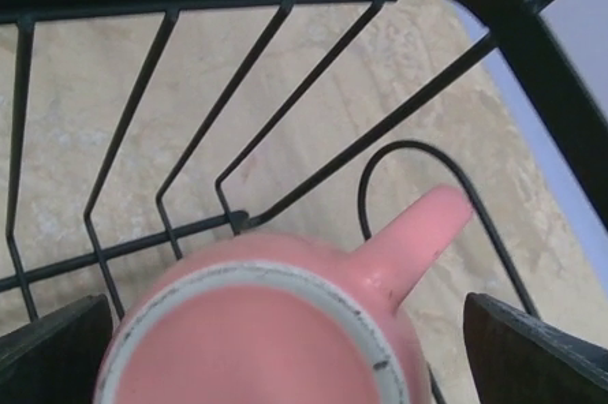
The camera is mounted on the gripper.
Where is the pink mug left-right relative to the gripper fingers, and how far? Roughly is fine. left 3 millimetres
what depth is the pink mug at
Roughly is fine. 104 millimetres
